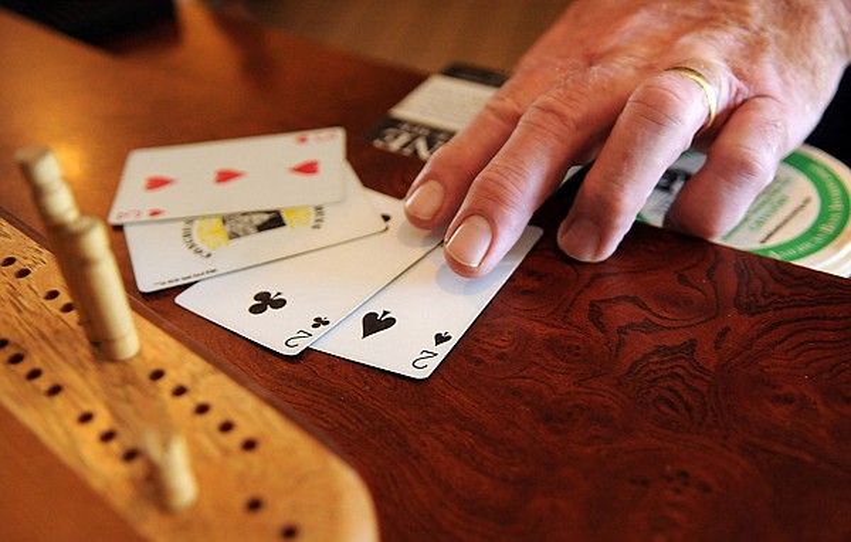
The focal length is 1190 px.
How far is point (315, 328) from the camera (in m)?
0.301
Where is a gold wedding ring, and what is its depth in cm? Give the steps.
Location: (704, 88)
Opposite edges: (685, 65), (714, 121)
Apparent size = √((714 - 685)² + (121 - 65)²) = 63 px
Physical size ≈ 1.7 cm
Distance = focal length × physical size / apparent size = 1190 × 1.7 / 63 = 32.1 cm
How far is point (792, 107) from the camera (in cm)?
34.3
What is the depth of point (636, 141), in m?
0.311
